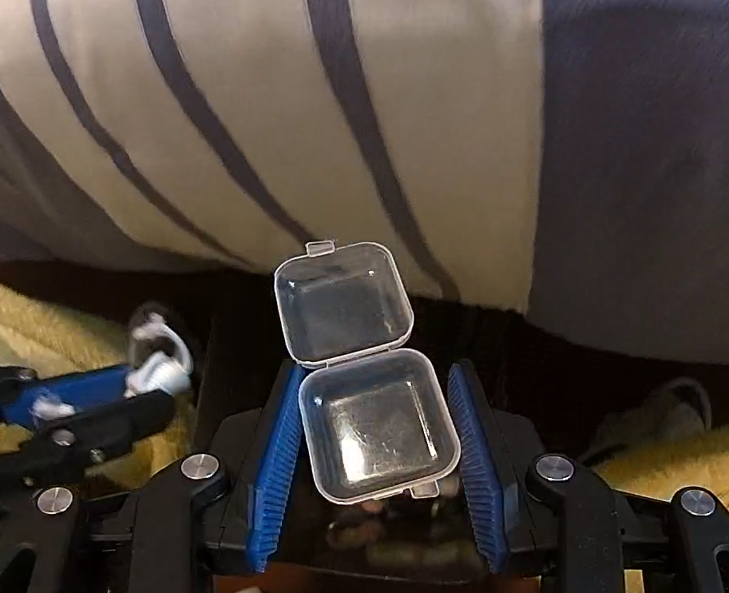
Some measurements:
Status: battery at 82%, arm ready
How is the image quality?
The light is dim and warm, and the left side is blurry.
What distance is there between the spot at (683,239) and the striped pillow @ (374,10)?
11.2 cm.
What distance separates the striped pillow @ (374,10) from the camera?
9.5 cm.
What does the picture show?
An open, empty clear plastic box sits between a gripper's blue-padded jaws, with striped fabric behind it.
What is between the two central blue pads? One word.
Box
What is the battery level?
82%
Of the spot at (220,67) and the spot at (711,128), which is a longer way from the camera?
The spot at (220,67).
